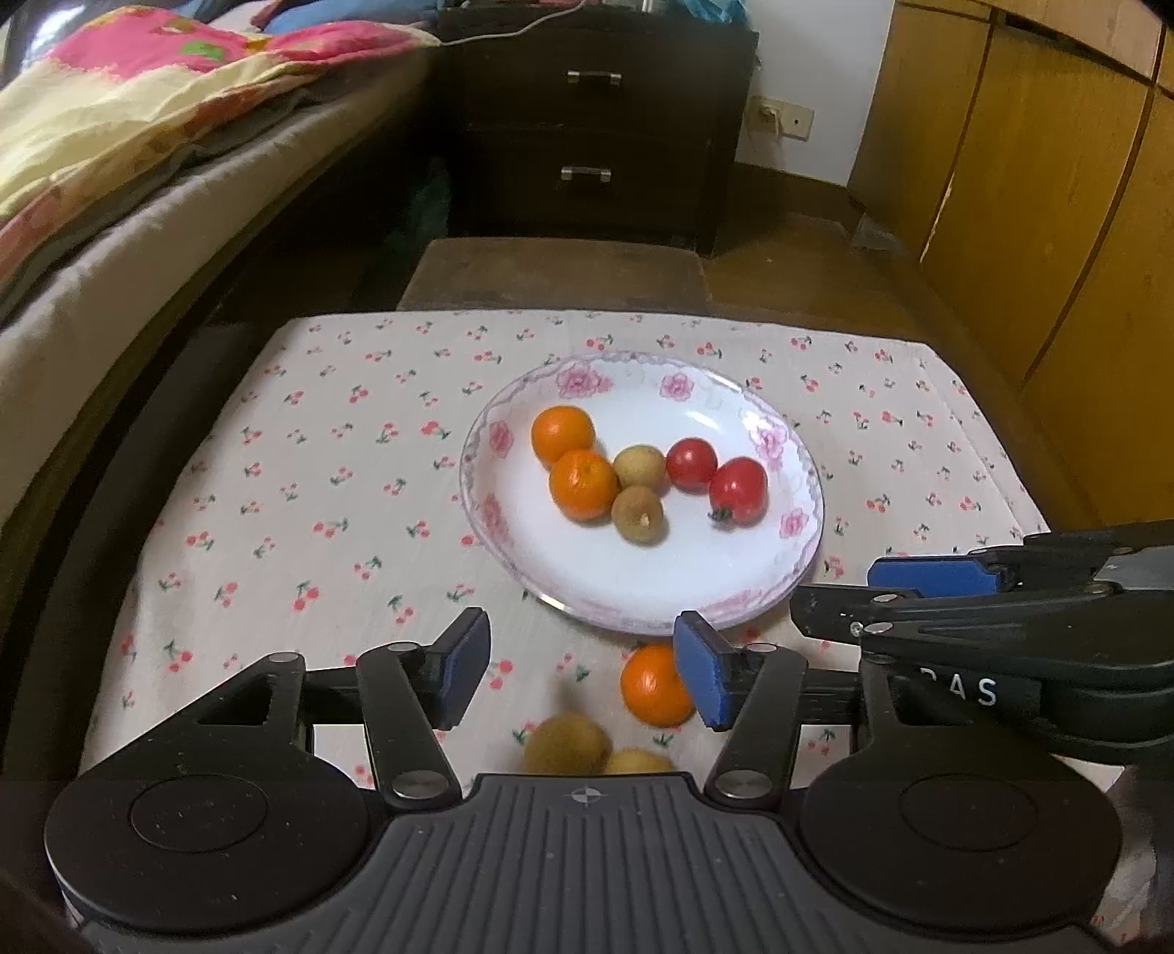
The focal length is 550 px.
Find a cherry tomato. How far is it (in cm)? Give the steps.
Location: (690, 461)
Opposite edges: (678, 486), (704, 440)
Apparent size = sqrt((704 - 678)^2 + (486 - 440)^2) = 53 px
True size ≈ 2.9 cm
Distance from the camera = focal length * true size / apparent size = 550 * 2.9 / 53 = 30.1 cm
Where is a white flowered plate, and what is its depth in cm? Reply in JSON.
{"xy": [637, 398], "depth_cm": 33.2}
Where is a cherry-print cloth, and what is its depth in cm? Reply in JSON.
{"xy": [312, 528], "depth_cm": 26.7}
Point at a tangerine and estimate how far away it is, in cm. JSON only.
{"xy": [654, 693], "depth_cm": 21.0}
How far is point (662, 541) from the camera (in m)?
0.277
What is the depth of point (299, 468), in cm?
29.3
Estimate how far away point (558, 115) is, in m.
0.808
